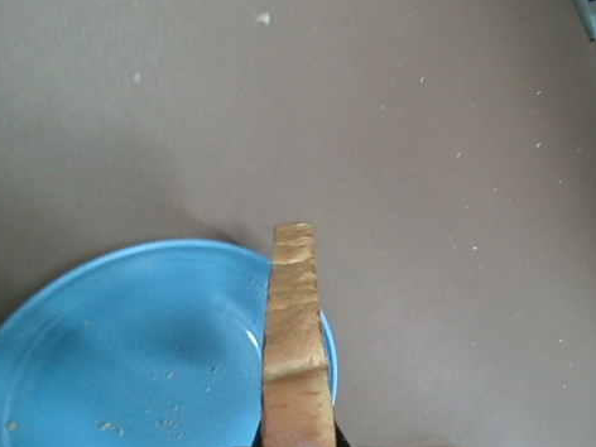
For the surface at column 162, row 379 and the surface at column 460, row 259, whose distance to the camera is larger?
Answer: surface at column 460, row 259
If I'm looking through this camera, how far away is the surface at column 356, row 97 (centimeters)? Leave out the unit.
Answer: 31.2
I'm trying to tell which is farther from the camera, the surface at column 357, row 183 or the surface at column 61, row 423.
Answer: surface at column 357, row 183
Let me know the depth of the surface at column 208, row 254. Answer in centimeters. Leave out the unit.
Answer: 27.2
The surface at column 192, row 248 is how far from the camera (centimeters)? Leave out the unit.
Answer: 26.8
Distance between the surface at column 356, row 97 and the surface at column 162, row 379 please
Answer in centimeters. Leave out the unit.
Answer: 20.5
